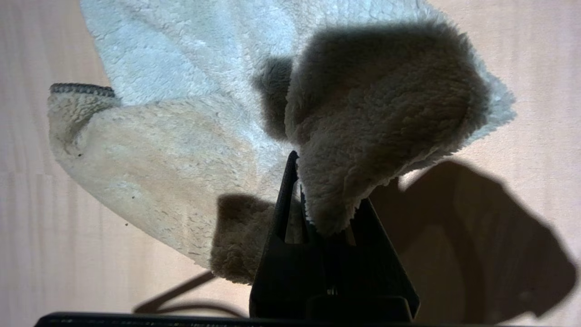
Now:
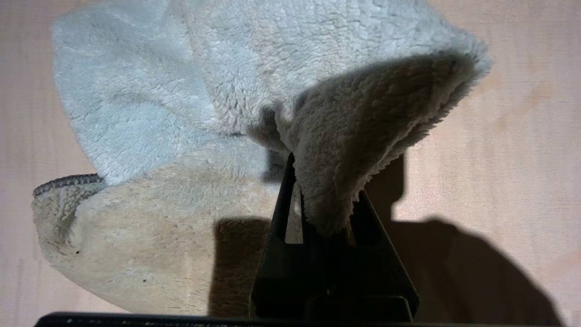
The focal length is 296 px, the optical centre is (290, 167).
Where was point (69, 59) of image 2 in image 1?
out of view
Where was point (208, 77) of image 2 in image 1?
out of view
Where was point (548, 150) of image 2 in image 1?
out of view
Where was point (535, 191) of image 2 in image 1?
out of view
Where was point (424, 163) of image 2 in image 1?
[510, 77]
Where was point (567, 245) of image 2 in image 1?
out of view
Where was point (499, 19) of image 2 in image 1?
out of view
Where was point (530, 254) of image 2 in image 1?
out of view
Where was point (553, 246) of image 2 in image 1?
out of view
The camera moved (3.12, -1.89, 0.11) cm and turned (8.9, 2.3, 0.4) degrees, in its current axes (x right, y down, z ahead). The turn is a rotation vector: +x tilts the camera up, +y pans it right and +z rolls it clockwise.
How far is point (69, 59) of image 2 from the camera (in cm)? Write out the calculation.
Same point in image 1: out of view, so can't triangulate
Depth by eye ≈ 15.3 cm
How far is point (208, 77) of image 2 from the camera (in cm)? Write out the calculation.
Same point in image 1: out of view, so can't triangulate
Depth by eye ≈ 14.8 cm
